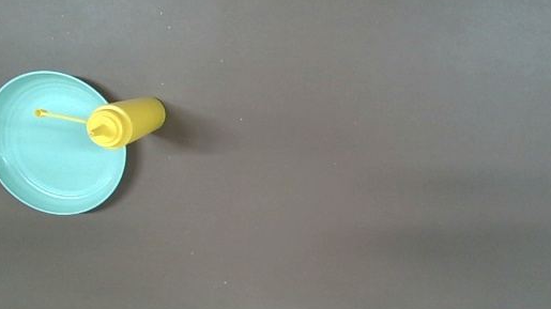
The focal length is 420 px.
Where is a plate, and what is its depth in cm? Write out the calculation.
Location: (45, 160)
Edge pixels: (23, 75), (81, 212)
Span in the image = √((81 - 23)² + (212 - 75)²) = 149 px
Physical span ≈ 19.8 cm
Distance from the camera = focal length · physical span / span in the image = 420 · 19.8 / 149 = 55.8 cm
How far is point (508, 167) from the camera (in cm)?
55.7
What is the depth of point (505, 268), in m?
0.59
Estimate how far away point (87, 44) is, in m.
0.55
